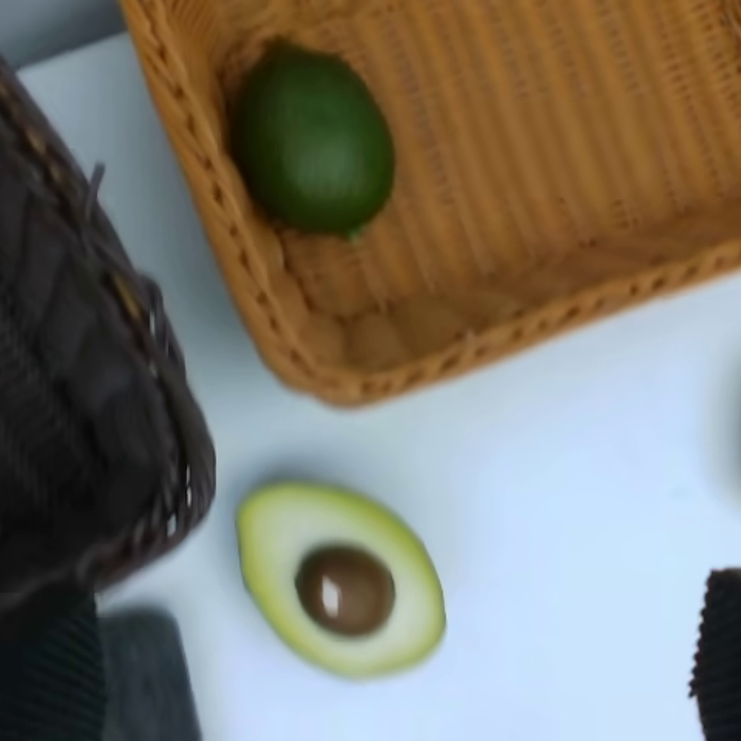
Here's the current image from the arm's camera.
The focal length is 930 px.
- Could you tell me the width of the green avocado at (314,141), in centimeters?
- around 7 cm
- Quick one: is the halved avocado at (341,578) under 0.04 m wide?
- no
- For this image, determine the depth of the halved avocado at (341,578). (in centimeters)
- around 35 cm
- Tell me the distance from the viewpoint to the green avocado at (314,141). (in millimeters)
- around 342 mm
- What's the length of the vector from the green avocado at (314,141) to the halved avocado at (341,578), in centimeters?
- around 16 cm
